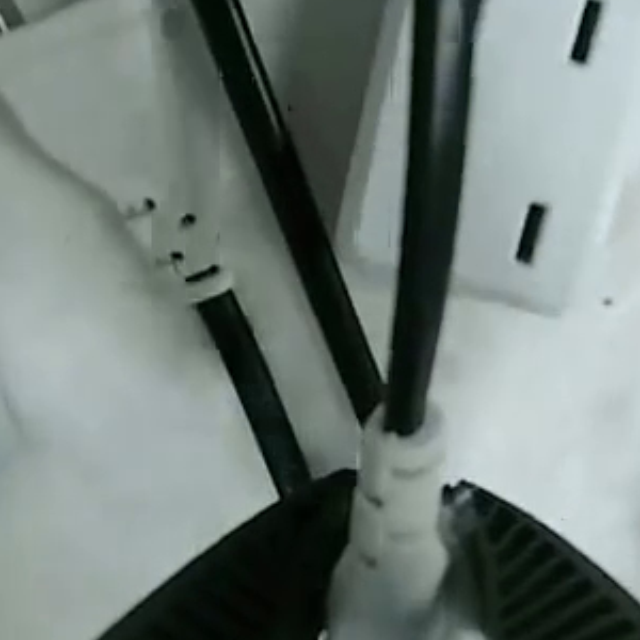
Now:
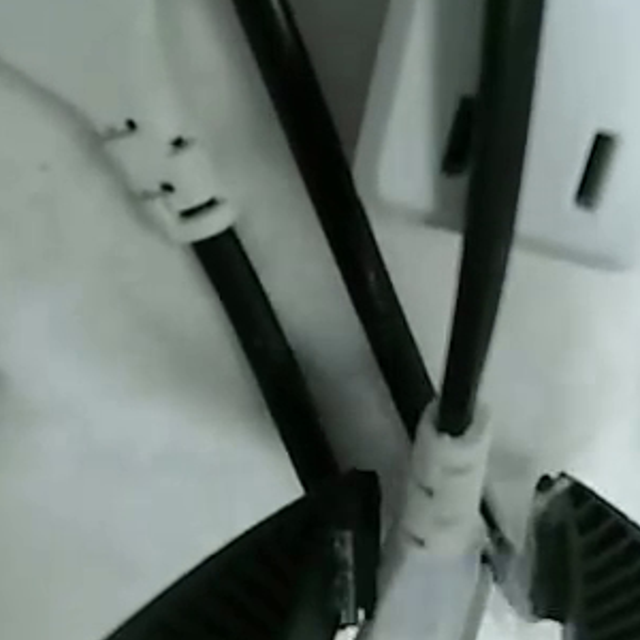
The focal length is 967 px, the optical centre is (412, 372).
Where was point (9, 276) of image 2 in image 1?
[39, 336]
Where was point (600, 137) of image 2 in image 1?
[533, 208]
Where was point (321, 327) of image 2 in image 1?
[305, 377]
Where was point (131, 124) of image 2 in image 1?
[149, 203]
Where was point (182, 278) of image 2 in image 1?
[186, 334]
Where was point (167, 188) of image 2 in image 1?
[177, 257]
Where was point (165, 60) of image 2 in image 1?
[177, 152]
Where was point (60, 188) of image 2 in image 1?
[86, 260]
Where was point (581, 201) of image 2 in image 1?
[521, 258]
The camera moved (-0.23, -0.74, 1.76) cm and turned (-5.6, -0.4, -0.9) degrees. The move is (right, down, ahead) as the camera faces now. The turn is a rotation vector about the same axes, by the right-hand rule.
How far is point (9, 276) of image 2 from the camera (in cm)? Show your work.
Same point in image 1: (39, 336)
Lens distortion: small
Without the rotation = (39, 336) rotated by (5.6, 0.4, 0.9) degrees = (45, 235)
Shift in y = 235 − 276 = -41 px
Pixels from centre = 235 − 372 = -137 px
Depth = (focal length × move down − pixels from centre × move ahead) / shift = (967 × (-0.74) − (-137) × 1.76) / (-41) = (-715.58 − (-241.12)) / (-41) = -474.46 / (-41) = 11.6 cm
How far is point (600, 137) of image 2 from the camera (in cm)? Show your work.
Same point in image 1: (533, 208)
Lens distortion: small
Without the rotation = (533, 208) rotated by (5.6, 0.4, 0.9) degrees = (546, 111)
Shift in x = 546 − 600 = -54 px
Pixels from centre = 546 − 412 = 134 px
Depth = (focal length × move right − pixels from centre × move ahead) / shift = (967 × (-0.23) − 134 × 1.76) / (-54) = (-222.41 − 235.84) / (-54) = -458.25 / (-54) = 8.5 cm
